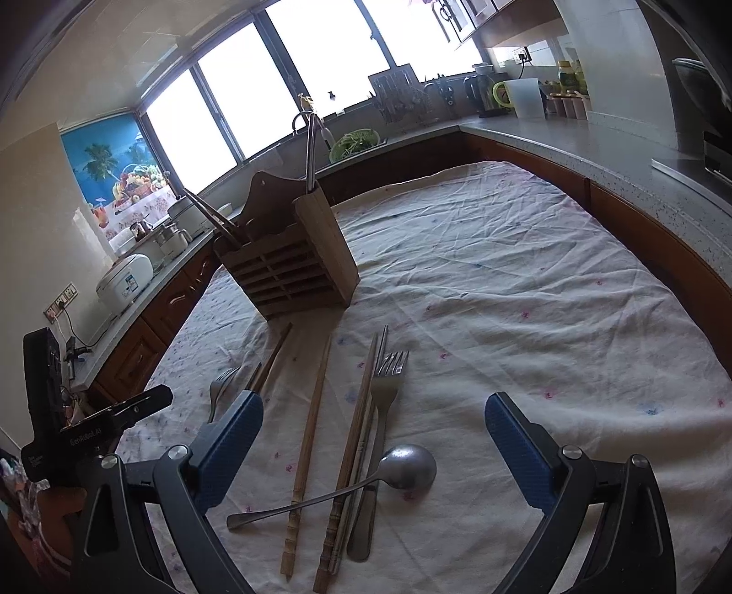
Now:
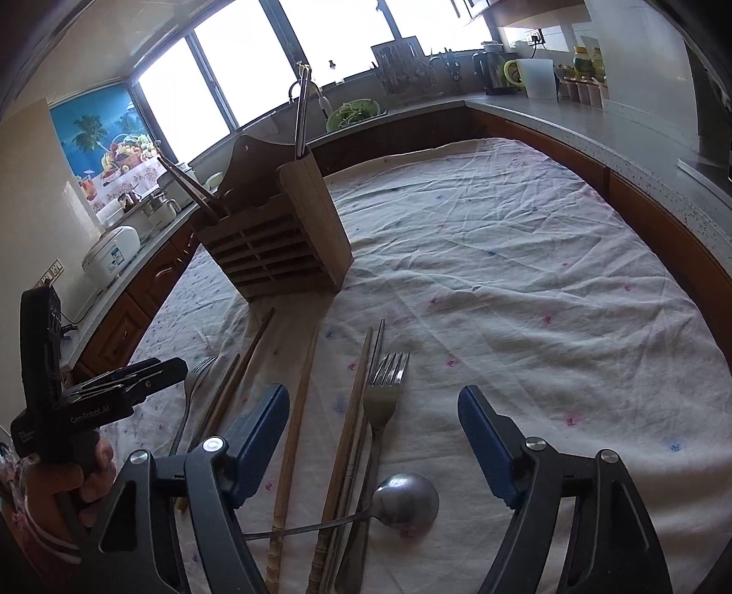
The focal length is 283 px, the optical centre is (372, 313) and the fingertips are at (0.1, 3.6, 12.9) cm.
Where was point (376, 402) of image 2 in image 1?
[381, 390]
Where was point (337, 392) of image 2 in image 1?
[348, 386]
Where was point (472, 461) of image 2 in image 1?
[464, 432]
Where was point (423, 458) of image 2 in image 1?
[422, 432]
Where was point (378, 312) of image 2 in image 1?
[382, 321]
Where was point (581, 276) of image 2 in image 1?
[557, 277]
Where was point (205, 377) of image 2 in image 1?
[229, 384]
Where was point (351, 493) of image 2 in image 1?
[361, 465]
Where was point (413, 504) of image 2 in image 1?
[414, 471]
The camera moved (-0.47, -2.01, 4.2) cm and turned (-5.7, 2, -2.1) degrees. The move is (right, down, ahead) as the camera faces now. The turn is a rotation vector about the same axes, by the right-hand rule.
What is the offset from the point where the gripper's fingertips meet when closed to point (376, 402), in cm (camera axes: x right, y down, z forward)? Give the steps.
In image 1: (381, 390)
Lens distortion: small
With the camera's turn undone = (381, 390) rotated by (5.7, -2, 2.1) degrees = (369, 361)
Disparity in y = 361 − 402 = -41 px
Pixels from centre = 361 − 313 = 48 px
Depth = (focal length × move down − pixels from centre × move ahead) ÷ disparity = (283 × (-2.01) − 48 × 4.2) ÷ (-41) = (-568.83 − 201.6) ÷ (-41) = -770.43 ÷ (-41) = 18.8 cm
Right of the camera ≈ 0.3 cm
Down from the camera ≈ 6.1 cm
Offset = (right, down, depth) − fingertips = (0.3, 6.1, 18.8) − (0.1, 3.6, 12.9) = (0.2, 2.5, 5.9) cm
Between the fingers? no
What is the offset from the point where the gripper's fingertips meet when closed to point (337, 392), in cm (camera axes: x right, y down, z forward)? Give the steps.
In image 1: (348, 386)
Lens distortion: small
With the camera's turn undone = (348, 386) rotated by (5.7, -2, 2.1) degrees = (336, 356)
Disparity in y = 356 − 392 = -36 px
Pixels from centre = 356 − 313 = 43 px
Depth = (focal length × move down − pixels from centre × move ahead) ÷ disparity = (283 × (-2.01) − 43 × 4.2) ÷ (-36) = (-568.83 − 180.6) ÷ (-36) = -749.43 ÷ (-36) = 20.8 cm
Right of the camera ≈ -2.6 cm
Down from the camera ≈ 6.0 cm
Offset = (right, down, depth) − fingertips = (-2.6, 6.0, 20.8) − (0.1, 3.6, 12.9) = (-2.7, 2.4, 7.9) cm
Between the fingers? no
